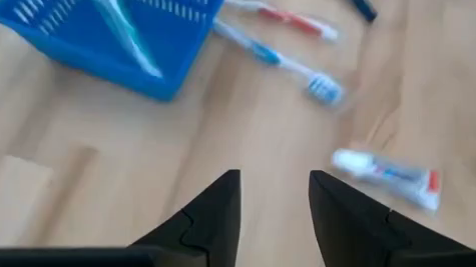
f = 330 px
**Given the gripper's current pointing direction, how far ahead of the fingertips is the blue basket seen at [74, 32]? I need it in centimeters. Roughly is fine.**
22 cm

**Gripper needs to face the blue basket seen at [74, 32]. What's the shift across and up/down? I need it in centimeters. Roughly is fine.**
17 cm left, 4 cm up

